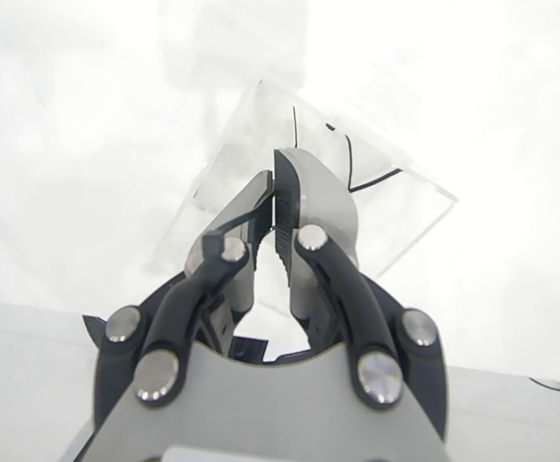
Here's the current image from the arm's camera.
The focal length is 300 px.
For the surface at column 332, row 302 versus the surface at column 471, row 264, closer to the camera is the surface at column 332, row 302.
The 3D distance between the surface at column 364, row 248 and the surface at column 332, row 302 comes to 118 millimeters.
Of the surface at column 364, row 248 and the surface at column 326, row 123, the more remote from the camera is the surface at column 364, row 248.
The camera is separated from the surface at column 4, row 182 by 167 millimeters.
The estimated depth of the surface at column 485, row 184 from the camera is 164 millimeters.
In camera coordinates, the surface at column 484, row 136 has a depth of 147 millimeters.
